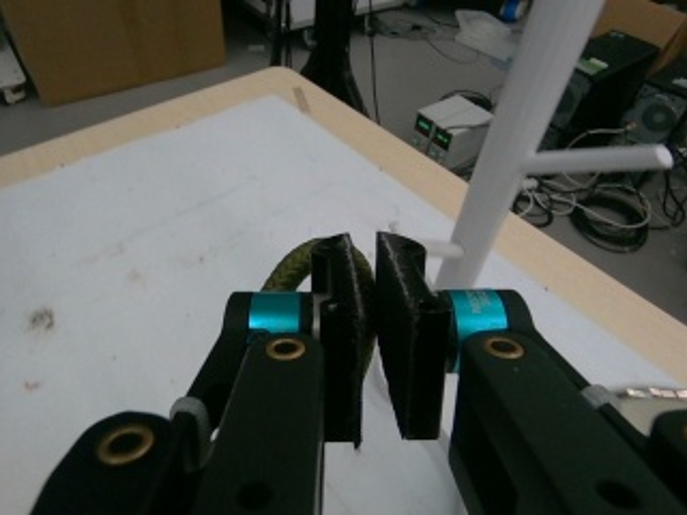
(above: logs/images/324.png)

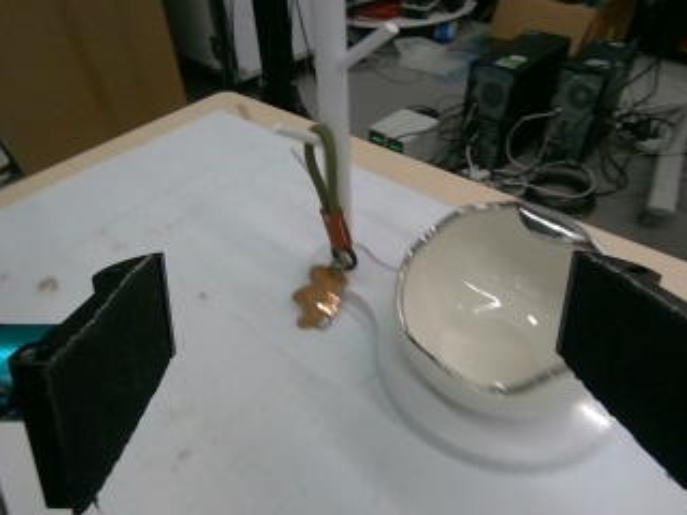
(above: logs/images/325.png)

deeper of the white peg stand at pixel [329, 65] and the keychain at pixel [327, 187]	The keychain
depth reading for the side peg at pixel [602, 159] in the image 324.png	0.161 m
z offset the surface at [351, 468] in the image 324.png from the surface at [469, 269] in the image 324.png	0.045 m
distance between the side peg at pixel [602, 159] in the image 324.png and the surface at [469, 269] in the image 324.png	0.087 m
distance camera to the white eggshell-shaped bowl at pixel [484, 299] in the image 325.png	0.336 m
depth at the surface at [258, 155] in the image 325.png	0.585 m
